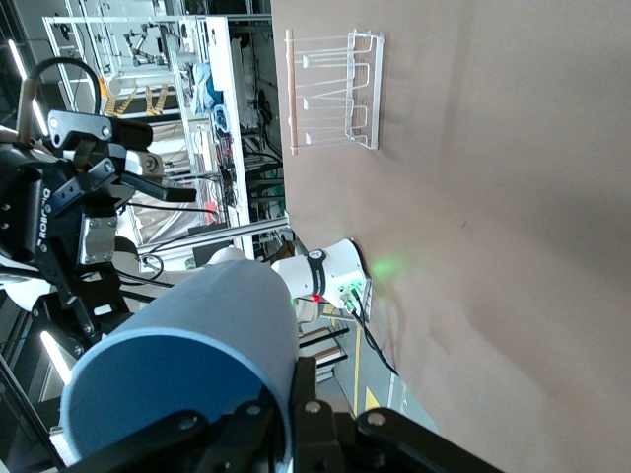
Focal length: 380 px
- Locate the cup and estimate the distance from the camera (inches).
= (188, 346), 7.1 inches
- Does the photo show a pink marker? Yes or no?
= no
